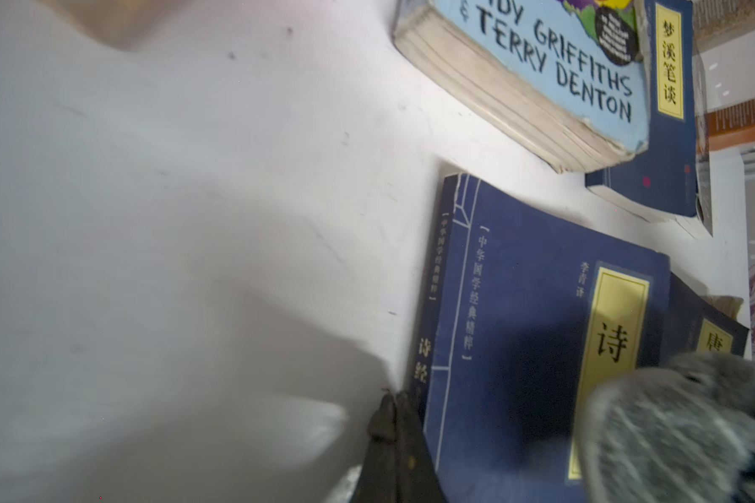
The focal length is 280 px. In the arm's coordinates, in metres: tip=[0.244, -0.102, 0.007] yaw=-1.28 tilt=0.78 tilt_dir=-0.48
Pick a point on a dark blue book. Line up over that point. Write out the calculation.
Dark blue book: pixel (544, 310)
Where the gripper would land: (382, 398)
Error right in the picture ≈ 0.065 m
Error up in the picture ≈ 0.026 m
Picture right, in the arm's axes = (cos(yaw), sin(yaw)) = (cos(-1.28), sin(-1.28)) = (0.287, -0.958)
Picture up, in the arm's axes = (-sin(yaw), cos(yaw)) = (0.958, 0.287)
Move = error right × picture right + error up × picture up = 0.065 × (0.287, -0.958) + 0.026 × (0.958, 0.287) = (0.044, -0.055) m
Goal = tip + move = (0.244, -0.102) + (0.044, -0.055) = (0.288, -0.157) m
Distance to move = √(0.044² + (-0.055)²) = 0.070 m
Lined up already (within 0.02 m)? 0.070 ≥ 0.02, so no
